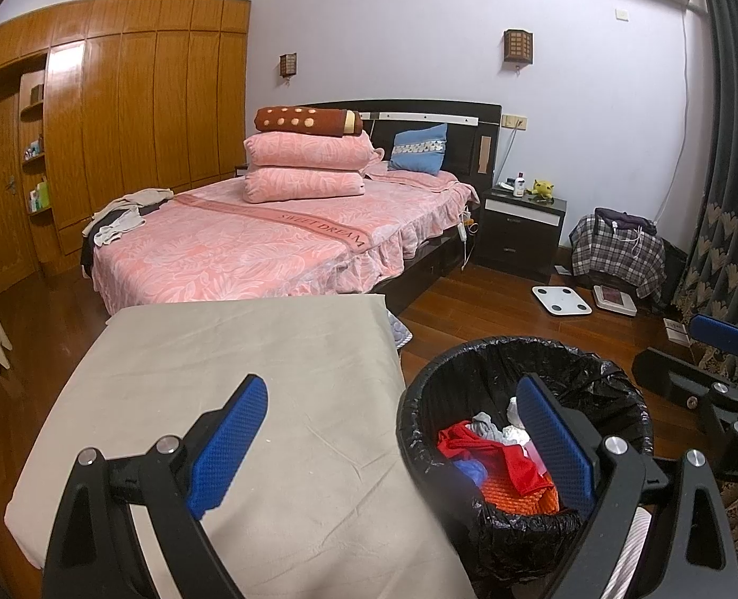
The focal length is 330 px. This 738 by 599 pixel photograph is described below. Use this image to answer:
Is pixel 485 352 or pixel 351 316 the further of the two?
pixel 351 316

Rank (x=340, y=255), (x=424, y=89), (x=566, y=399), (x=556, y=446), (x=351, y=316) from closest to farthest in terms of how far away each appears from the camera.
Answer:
(x=556, y=446)
(x=566, y=399)
(x=351, y=316)
(x=340, y=255)
(x=424, y=89)

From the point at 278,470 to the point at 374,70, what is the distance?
8.966 feet

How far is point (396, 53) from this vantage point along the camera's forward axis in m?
1.988

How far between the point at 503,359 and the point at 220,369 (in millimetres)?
435

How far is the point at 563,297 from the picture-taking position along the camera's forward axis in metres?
1.587

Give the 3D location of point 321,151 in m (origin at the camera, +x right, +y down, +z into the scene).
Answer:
(-0.232, -0.686, 1.404)

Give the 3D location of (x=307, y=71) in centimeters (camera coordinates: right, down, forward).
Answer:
(-61.7, -213.3, 248.4)

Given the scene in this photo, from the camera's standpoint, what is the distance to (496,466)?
381mm

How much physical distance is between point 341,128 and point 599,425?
4.952 feet

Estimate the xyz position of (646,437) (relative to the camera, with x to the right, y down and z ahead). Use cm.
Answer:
(34.3, 17.8, 26.9)

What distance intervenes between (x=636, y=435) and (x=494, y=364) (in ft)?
0.825

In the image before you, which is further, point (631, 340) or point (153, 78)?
point (153, 78)

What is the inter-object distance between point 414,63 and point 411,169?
3.077ft

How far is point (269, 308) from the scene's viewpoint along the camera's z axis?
0.594 meters

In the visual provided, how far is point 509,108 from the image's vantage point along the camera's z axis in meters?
1.748

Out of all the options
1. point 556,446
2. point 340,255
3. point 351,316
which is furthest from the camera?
point 340,255

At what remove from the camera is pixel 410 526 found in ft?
0.835

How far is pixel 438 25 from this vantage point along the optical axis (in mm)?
1703

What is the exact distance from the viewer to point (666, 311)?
1.393 m

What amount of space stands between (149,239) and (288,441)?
1.166 m

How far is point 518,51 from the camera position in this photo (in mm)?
1471

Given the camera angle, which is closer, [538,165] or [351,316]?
[351,316]
